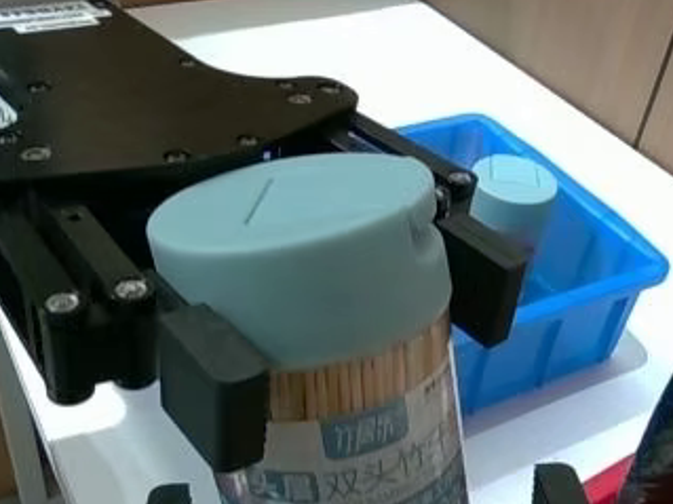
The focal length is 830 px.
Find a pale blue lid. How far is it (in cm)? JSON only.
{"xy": [317, 249], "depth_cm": 12.0}
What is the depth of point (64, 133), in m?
0.157
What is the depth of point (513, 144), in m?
0.523
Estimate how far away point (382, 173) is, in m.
0.142
